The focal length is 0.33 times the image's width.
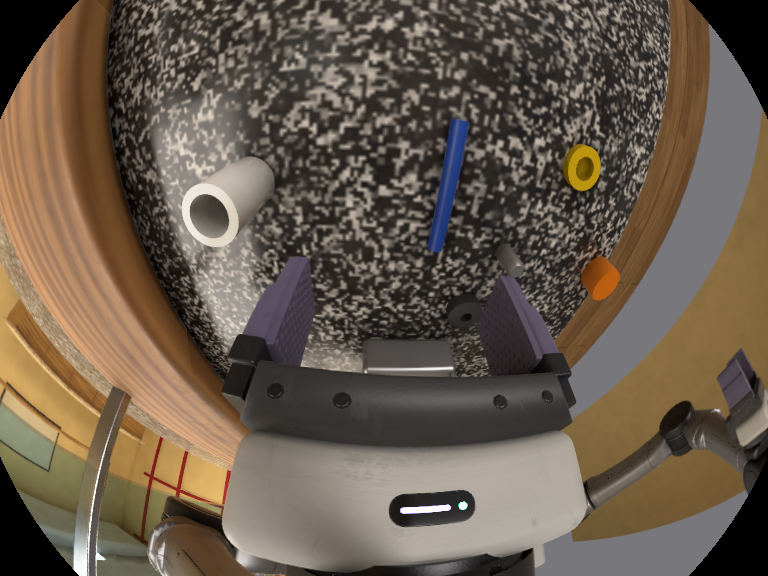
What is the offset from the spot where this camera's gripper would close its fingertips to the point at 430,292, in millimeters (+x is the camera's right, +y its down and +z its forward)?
(34, 1, 105)

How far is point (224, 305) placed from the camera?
23.9 cm

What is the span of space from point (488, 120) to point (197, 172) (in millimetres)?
218

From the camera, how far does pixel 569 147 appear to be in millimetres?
141

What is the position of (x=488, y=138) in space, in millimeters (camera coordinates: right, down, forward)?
(73, -104, 144)

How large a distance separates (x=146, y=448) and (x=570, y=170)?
23.046 feet

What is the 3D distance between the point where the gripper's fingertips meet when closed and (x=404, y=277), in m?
0.09

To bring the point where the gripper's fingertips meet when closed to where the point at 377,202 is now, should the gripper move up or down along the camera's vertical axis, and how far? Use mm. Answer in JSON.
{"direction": "up", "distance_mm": 66}

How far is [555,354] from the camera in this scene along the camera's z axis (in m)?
0.08

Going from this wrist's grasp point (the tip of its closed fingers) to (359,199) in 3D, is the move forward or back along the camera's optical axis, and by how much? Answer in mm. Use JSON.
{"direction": "forward", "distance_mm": 43}

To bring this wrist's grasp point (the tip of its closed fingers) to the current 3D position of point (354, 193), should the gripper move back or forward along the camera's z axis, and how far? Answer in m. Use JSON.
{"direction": "forward", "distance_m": 0.040}

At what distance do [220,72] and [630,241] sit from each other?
90.99 inches

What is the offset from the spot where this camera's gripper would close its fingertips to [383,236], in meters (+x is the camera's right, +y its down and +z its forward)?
(-0.010, -0.044, 0.065)

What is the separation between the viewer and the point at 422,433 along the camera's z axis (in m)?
0.05

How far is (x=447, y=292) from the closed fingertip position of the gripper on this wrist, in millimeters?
117

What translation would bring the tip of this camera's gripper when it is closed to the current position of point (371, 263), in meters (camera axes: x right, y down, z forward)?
(-0.021, -0.024, 0.081)

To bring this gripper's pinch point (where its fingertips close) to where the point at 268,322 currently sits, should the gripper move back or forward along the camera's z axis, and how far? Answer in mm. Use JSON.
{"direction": "back", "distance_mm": 48}

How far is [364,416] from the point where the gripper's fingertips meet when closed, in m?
0.08

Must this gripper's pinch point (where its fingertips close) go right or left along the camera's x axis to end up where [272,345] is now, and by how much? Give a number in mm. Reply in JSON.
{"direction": "left", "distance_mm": 47}

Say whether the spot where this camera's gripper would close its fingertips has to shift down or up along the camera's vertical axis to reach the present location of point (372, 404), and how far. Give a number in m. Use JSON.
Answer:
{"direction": "down", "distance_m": 0.026}
